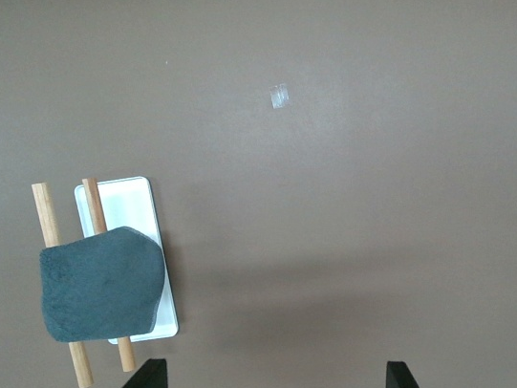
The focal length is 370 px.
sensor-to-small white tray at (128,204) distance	53 cm
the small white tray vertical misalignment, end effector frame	Up by 6 cm
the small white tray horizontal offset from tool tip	Left by 24 cm
